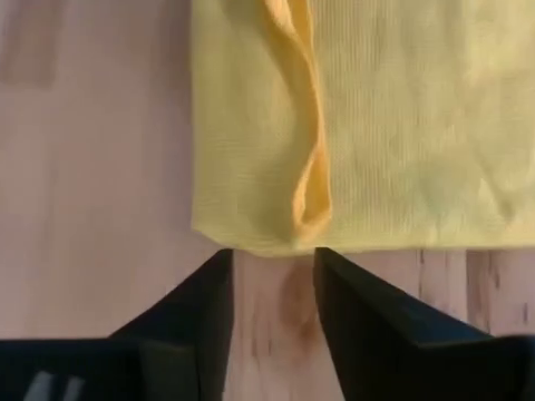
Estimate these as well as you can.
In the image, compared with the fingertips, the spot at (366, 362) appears lower.
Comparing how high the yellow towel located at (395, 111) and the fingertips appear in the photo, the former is higher.
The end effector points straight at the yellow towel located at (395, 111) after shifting 4.8 cm to the right and 4.0 cm up.
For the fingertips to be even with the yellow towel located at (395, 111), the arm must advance 4.2 cm.
